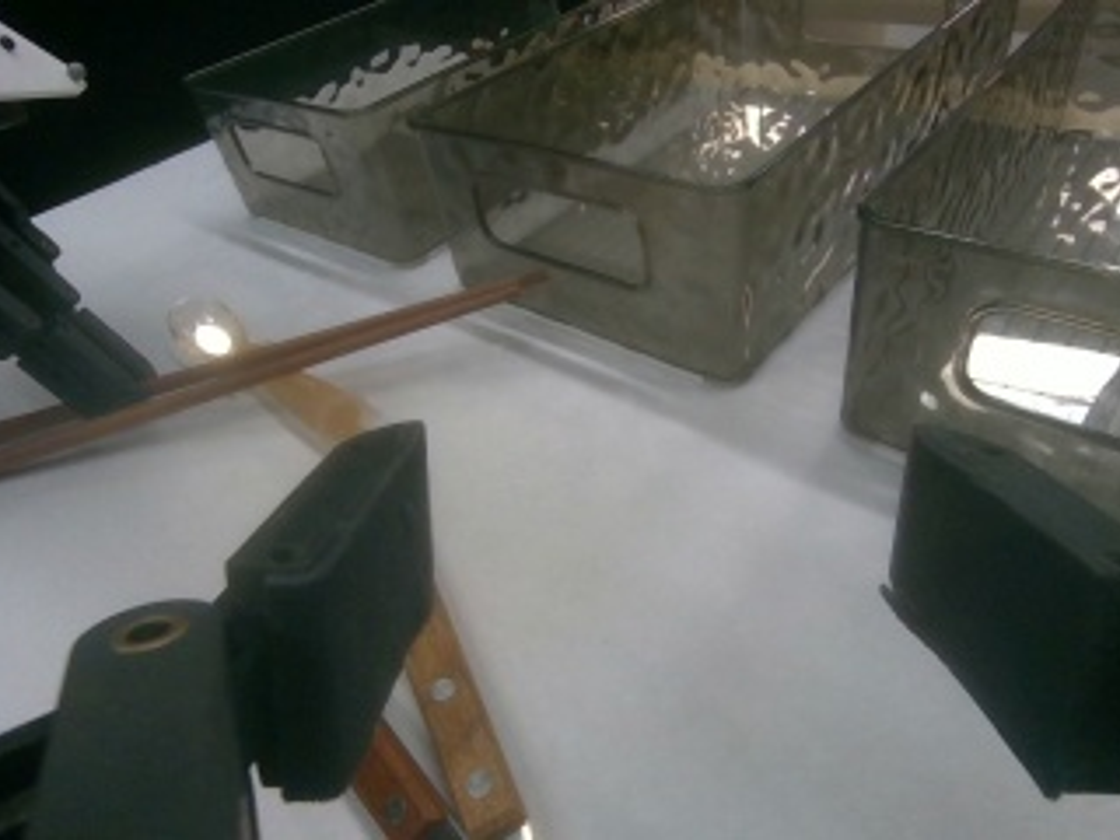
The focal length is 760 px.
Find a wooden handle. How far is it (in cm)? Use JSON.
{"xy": [474, 761], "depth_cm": 17.1}
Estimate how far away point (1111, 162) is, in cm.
35.2
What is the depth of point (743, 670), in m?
0.193
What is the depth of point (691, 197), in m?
0.230
